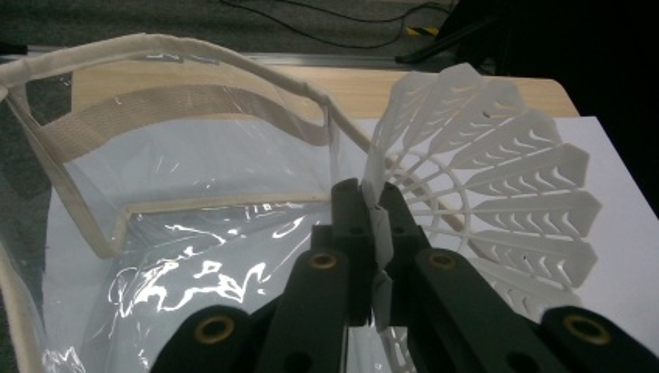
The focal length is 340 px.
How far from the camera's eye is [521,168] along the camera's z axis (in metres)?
0.15

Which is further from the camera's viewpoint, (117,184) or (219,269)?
(219,269)

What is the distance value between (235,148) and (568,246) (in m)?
0.31

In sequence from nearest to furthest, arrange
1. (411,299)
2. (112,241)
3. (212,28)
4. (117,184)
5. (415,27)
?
(411,299) < (112,241) < (117,184) < (212,28) < (415,27)

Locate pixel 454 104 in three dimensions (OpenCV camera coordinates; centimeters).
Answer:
(4.9, -3.2, 13.3)

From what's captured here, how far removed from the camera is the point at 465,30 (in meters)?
1.41

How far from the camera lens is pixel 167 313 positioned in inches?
11.36

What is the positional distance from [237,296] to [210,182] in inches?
4.59

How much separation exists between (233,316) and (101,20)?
151.1cm

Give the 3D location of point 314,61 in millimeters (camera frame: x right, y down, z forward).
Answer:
(-64, -515, 1386)

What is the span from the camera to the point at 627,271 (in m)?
0.47

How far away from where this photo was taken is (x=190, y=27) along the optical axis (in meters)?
1.27

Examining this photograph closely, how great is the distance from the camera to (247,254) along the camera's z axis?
0.33 metres

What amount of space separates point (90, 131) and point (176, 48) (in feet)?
0.24

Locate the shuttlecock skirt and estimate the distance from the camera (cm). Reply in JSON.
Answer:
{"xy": [499, 177], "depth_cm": 15.9}

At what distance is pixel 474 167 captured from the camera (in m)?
0.16

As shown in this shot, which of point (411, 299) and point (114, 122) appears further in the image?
point (114, 122)

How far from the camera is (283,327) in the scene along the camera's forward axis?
54 millimetres
